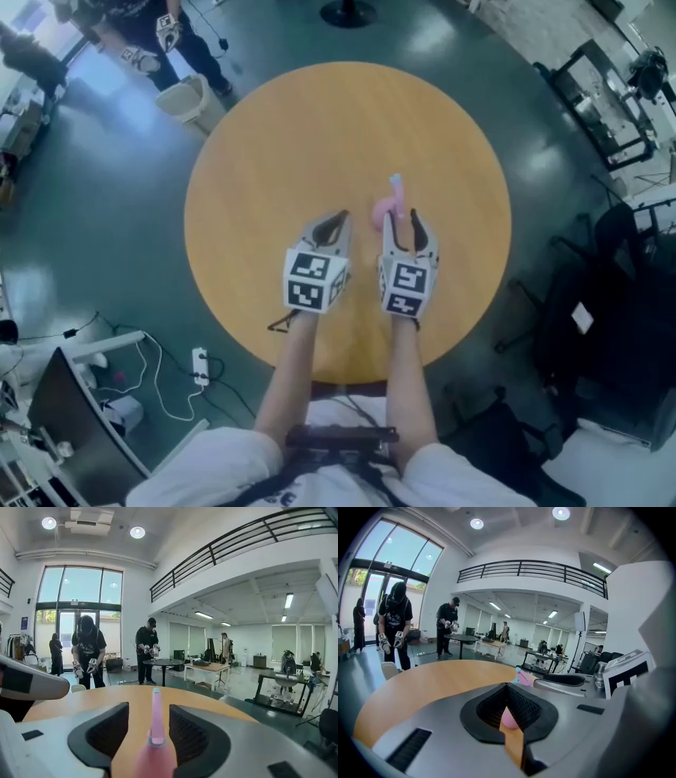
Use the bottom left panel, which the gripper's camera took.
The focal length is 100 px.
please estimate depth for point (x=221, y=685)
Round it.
Around 279 centimeters.
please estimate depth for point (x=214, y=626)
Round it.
Around 646 centimeters.
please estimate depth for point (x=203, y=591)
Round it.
Around 226 centimeters.
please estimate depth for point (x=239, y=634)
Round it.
Around 544 centimeters.
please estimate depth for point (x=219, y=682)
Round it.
Around 304 centimeters.
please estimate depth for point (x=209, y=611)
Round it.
Around 407 centimeters.
